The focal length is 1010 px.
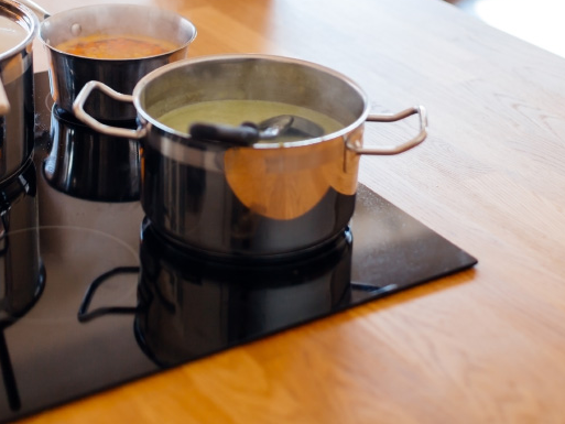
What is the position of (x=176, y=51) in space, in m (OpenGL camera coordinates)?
(-0.11, 0.17, -1.05)

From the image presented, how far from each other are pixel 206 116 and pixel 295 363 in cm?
26

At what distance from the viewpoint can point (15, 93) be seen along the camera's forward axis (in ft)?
2.91

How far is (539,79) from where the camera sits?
1277 millimetres

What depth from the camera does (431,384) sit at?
721 mm

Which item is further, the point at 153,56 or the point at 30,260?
the point at 153,56

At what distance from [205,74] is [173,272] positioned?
19 cm

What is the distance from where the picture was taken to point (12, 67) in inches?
34.2

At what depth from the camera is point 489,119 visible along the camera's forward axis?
1164mm

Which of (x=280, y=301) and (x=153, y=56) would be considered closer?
(x=280, y=301)

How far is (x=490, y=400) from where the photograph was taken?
71 cm

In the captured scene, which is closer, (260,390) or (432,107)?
(260,390)

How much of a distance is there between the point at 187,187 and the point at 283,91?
170 millimetres

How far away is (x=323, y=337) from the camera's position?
0.76 meters

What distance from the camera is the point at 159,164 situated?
2.64 feet

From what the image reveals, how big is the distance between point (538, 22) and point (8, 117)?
3192 mm

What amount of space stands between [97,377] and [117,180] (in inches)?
12.2

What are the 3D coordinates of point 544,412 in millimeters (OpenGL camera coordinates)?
(179, -137, -700)

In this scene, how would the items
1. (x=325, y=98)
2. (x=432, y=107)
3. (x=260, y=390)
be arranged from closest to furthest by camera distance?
(x=260, y=390) < (x=325, y=98) < (x=432, y=107)

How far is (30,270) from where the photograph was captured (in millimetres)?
812

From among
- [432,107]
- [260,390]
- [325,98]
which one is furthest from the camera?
[432,107]

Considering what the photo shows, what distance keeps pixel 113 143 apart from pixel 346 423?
18.6 inches

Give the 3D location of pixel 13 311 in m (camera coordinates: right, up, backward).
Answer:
(-0.20, -0.07, -0.76)
